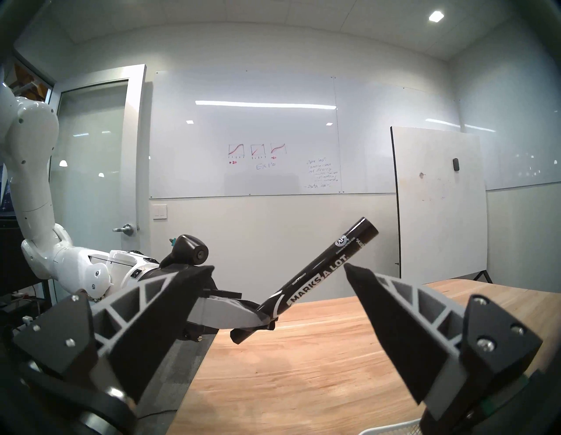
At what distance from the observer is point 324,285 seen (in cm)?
195.6

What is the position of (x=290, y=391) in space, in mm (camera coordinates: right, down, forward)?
(20, 285, 300)

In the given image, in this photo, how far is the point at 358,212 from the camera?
205.0cm

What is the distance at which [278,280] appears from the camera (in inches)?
75.31

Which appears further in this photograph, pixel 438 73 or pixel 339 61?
pixel 438 73

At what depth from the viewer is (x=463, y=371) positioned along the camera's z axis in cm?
4.0

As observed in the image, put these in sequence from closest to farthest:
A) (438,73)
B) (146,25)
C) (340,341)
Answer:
(340,341), (146,25), (438,73)

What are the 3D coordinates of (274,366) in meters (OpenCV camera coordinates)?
(-0.006, 0.289, 0.368)

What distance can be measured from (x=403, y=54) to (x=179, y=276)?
3.273 m

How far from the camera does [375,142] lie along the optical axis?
210.2 centimetres

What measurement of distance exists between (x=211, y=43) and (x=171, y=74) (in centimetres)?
51.4

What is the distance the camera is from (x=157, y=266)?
0.904 feet

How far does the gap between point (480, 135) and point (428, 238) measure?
5.024 ft

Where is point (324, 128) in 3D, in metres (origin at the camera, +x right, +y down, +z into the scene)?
(0.452, -0.815, 2.029)

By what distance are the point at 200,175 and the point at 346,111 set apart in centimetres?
154.7

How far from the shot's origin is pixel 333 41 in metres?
2.083

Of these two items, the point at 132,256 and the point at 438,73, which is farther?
the point at 438,73

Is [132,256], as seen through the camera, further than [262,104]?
No

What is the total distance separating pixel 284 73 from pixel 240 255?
180.1 cm

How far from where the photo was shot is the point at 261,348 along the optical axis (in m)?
0.430

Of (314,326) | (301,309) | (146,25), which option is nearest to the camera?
(314,326)

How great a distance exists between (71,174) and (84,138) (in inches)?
14.31

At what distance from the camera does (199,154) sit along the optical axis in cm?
186.1
